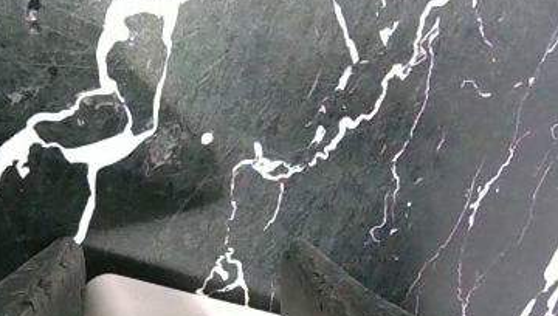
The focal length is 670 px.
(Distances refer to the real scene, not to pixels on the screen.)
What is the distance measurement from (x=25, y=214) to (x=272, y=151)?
60 mm

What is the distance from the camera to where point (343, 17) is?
0.157 meters

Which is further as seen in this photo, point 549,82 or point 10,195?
point 549,82

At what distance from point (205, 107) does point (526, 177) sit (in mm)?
124

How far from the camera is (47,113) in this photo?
0.419 feet

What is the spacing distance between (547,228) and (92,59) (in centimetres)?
18.2

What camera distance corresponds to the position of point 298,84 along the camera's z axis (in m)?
0.159

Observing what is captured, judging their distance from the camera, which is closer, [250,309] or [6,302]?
[6,302]

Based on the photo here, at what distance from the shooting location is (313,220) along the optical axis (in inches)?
7.17

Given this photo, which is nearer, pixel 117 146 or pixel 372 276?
pixel 117 146

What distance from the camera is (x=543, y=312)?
0.275 meters

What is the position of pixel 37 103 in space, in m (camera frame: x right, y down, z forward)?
(-0.047, -0.011, 0.125)

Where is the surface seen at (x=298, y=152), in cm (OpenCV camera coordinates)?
(0.4, -0.1, 16.8)

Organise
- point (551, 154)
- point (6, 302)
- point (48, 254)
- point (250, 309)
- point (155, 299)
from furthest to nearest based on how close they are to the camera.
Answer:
1. point (551, 154)
2. point (250, 309)
3. point (155, 299)
4. point (48, 254)
5. point (6, 302)

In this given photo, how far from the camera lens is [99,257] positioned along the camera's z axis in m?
0.149

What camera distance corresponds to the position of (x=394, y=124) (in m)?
0.182

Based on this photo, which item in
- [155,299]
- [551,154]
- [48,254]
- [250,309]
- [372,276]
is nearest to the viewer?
[48,254]

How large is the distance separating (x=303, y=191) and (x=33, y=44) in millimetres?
81

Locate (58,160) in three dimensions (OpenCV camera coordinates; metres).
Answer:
(-0.045, 0.000, 0.133)

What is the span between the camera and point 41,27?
120 mm

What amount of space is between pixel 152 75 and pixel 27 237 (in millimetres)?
44

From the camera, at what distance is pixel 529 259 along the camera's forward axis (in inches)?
9.88

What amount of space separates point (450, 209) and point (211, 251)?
0.269ft
